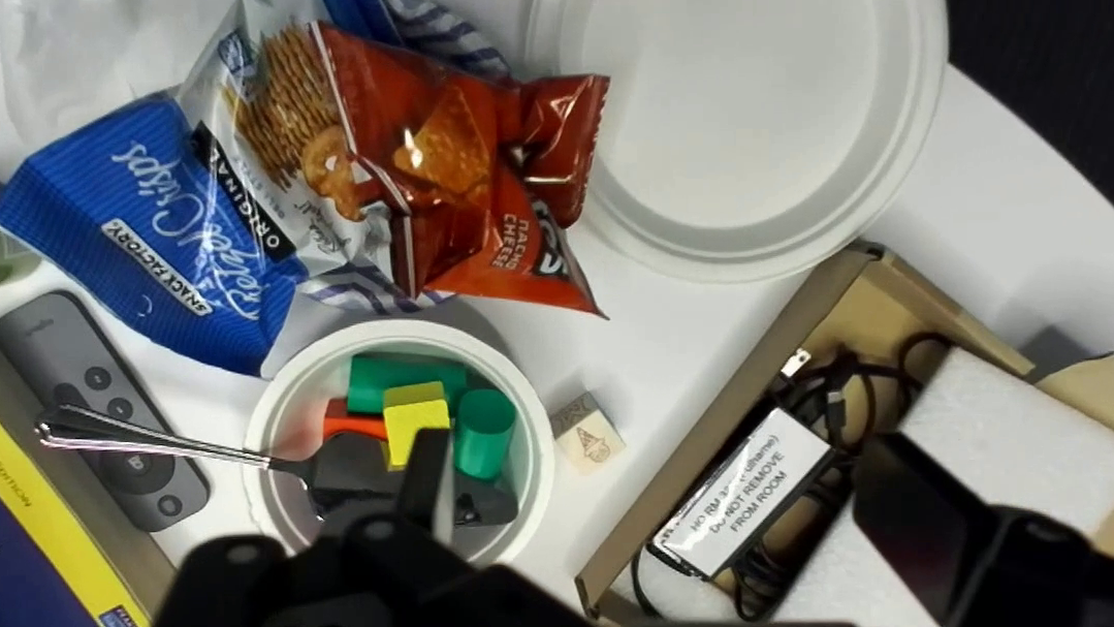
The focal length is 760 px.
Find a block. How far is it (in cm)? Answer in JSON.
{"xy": [584, 434], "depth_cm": 41.8}
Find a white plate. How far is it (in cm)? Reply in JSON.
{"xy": [777, 88], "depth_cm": 40.4}
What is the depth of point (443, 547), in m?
0.111
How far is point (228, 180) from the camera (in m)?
0.310
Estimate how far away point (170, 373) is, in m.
0.411
